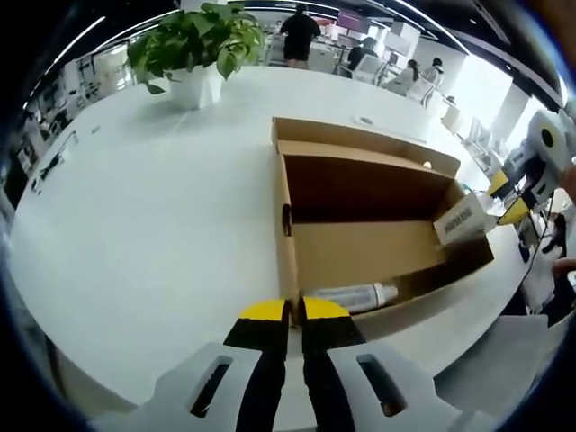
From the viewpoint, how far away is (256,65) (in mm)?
2268

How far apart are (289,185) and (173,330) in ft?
0.694

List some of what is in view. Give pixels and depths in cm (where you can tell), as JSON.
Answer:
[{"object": "table", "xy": [135, 233], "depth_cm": 19.6}, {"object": "potted green plant", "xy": [198, 45]}, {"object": "white tube", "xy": [353, 295], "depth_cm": 17.0}, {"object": "brown cardboard shoe box", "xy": [359, 242], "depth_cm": 23.9}]

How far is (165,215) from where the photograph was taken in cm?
22.1

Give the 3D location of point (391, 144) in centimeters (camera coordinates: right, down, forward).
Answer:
(20.4, -14.8, 34.9)

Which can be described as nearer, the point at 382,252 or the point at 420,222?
the point at 382,252

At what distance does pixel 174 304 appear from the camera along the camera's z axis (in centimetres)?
16.1

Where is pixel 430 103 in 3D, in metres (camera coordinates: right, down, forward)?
(2.795, -2.271, 2.666)

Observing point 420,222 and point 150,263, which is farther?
point 420,222

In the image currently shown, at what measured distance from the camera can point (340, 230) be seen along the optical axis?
0.245 meters

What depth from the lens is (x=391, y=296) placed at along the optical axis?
0.585 feet

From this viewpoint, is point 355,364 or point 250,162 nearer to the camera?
point 355,364

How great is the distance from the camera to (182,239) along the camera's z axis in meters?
0.207

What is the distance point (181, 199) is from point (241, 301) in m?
0.168

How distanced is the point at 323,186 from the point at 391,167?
91 mm

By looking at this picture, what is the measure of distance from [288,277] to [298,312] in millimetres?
24

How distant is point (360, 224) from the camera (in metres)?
0.256

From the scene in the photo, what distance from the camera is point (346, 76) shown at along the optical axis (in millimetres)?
2064
